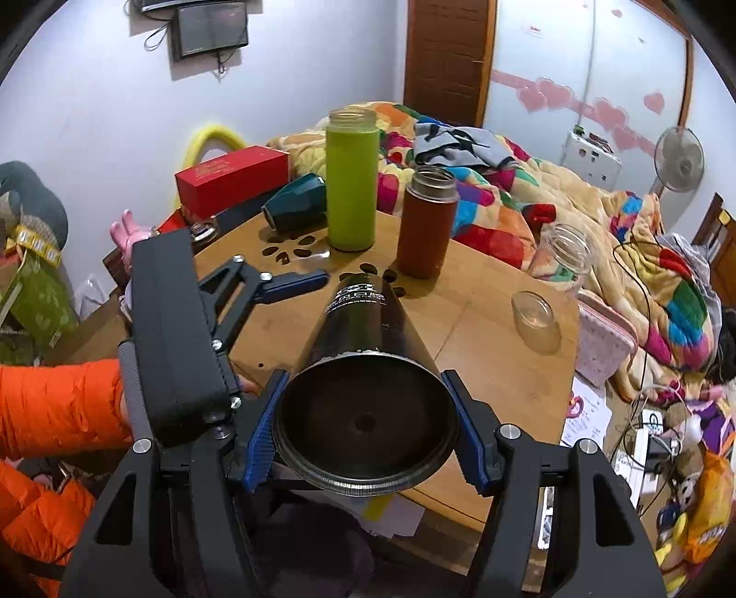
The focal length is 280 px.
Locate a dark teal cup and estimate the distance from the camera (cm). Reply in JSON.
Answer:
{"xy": [295, 206], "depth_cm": 37.3}

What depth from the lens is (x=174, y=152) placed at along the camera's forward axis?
100.2 centimetres

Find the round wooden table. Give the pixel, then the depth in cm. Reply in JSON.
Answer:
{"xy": [483, 330], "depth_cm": 29.6}

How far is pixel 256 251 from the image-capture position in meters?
0.375

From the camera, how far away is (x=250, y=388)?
237 mm

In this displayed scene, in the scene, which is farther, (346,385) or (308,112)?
(308,112)

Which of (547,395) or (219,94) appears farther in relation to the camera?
(219,94)

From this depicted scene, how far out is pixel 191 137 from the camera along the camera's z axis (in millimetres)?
1037

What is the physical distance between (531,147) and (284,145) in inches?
73.46

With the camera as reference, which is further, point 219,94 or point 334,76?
point 334,76

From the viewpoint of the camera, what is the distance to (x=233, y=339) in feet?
0.542

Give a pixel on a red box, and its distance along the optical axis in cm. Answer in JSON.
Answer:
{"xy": [230, 178], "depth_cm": 56.6}

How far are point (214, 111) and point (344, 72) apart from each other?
46.31 inches

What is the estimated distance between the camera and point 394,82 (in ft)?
7.327

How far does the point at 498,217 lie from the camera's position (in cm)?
54.3

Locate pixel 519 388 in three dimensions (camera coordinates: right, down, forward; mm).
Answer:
(161, 84, 248)

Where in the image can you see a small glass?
(535,321)

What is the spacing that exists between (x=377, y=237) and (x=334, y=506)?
386mm

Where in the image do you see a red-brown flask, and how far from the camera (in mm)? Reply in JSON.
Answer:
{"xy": [426, 223], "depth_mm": 287}

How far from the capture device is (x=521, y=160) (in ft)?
2.972

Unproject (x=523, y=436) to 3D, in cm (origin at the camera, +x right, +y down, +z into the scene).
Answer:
(4.8, 3.9, 6.8)

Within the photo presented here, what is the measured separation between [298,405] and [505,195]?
680 mm

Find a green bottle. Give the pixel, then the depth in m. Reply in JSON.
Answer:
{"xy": [352, 184], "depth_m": 0.305}
